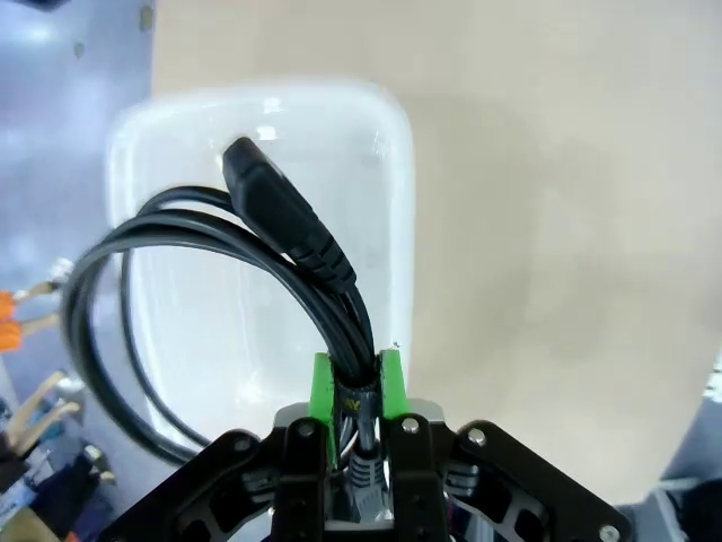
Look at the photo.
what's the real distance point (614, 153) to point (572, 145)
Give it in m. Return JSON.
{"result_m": 0.037}
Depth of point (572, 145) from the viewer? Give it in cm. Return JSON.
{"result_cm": 27.8}
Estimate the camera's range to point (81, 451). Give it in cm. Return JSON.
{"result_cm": 218.4}
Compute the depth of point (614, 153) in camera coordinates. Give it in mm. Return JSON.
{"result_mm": 270}
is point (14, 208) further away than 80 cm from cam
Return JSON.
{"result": true}
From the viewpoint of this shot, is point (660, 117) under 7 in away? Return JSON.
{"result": false}
